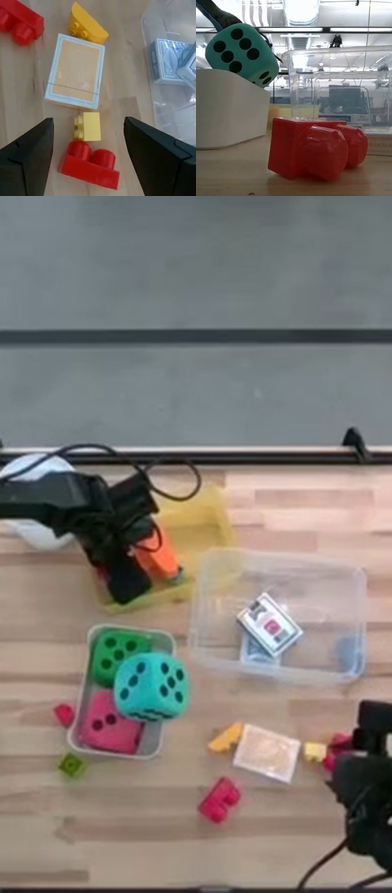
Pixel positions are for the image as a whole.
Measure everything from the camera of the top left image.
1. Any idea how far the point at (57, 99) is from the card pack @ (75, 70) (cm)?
4.4
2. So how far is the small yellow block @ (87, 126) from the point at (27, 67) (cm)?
11.0
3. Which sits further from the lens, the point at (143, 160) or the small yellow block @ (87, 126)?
small yellow block @ (87, 126)
